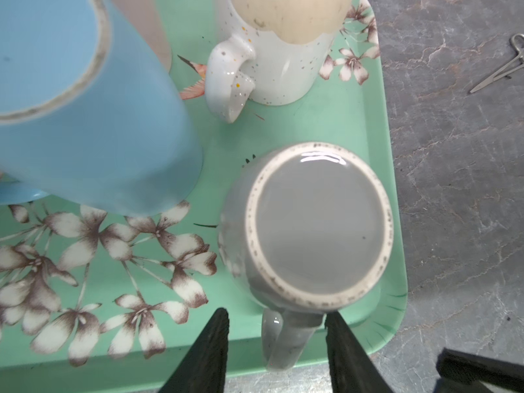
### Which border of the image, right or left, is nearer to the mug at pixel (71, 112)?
left

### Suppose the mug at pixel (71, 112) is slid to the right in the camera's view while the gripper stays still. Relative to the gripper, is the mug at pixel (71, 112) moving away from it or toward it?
toward it

